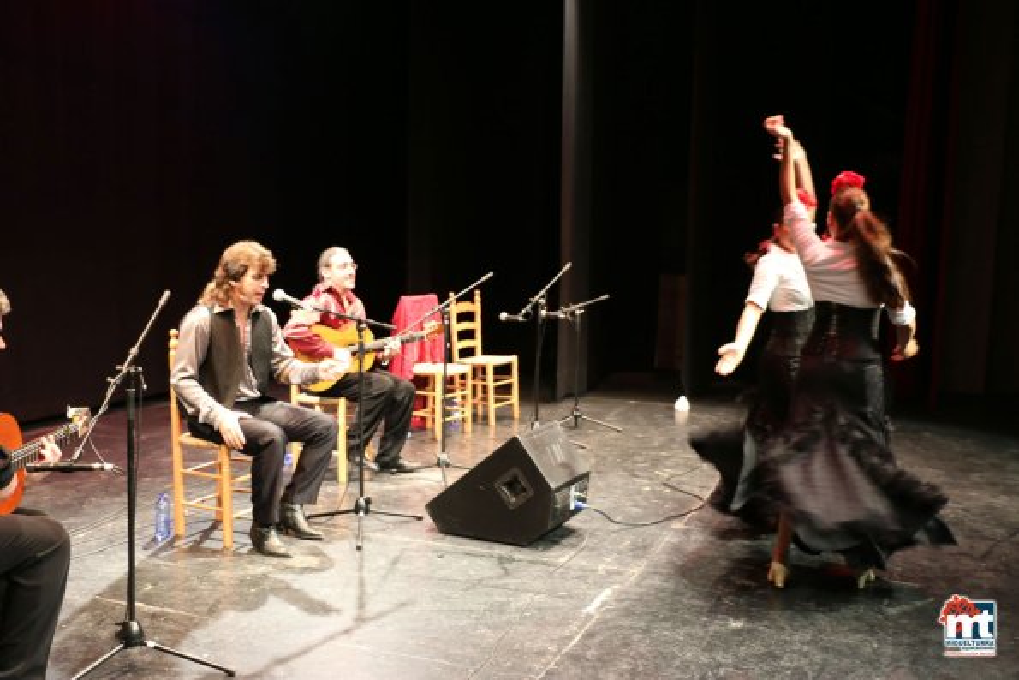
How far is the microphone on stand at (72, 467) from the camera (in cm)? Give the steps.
Endpoints: (27, 467), (118, 467)
Physical span ≈ 24.7 cm
Apparent span = 118 - 27 = 91 px
Focal length ≈ 1000 px
Distance from the camera = focal length * physical span / apparent span = 1000 * 24.7 / 91 = 271.4 cm
